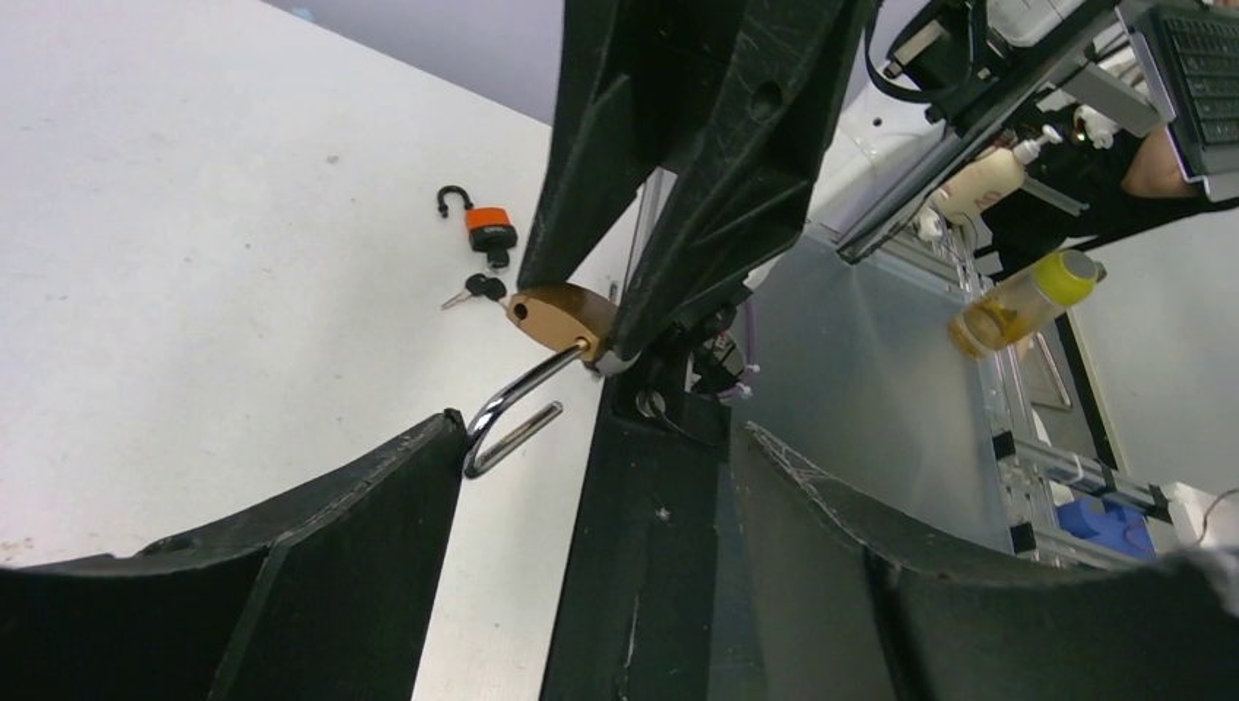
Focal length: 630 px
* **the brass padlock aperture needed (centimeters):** 3
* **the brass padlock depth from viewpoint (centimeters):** 18
